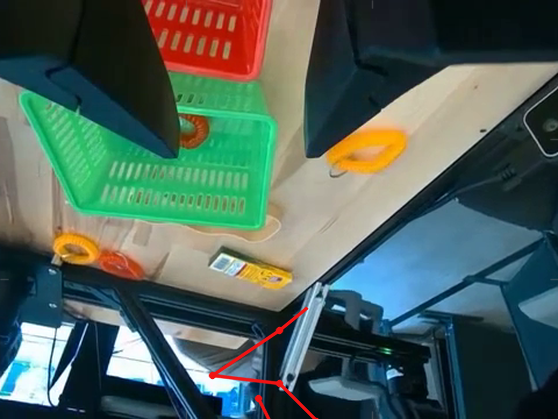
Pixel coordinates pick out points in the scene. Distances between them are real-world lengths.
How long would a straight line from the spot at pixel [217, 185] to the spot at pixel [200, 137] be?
The distance is about 4.6 cm.
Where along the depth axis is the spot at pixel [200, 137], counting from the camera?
It's 29.1 cm away.
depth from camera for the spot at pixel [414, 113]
Depth: 28.2 cm.
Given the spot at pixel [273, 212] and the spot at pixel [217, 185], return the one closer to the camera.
Looks like the spot at pixel [217, 185].
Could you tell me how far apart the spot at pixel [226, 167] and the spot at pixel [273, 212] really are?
Looks like 7.3 cm.
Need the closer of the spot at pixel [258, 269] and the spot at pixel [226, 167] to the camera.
The spot at pixel [226, 167] sits closer.
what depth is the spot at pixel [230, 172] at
Its depth is about 32.4 cm.
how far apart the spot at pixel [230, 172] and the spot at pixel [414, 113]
Straight line: 15.4 cm.
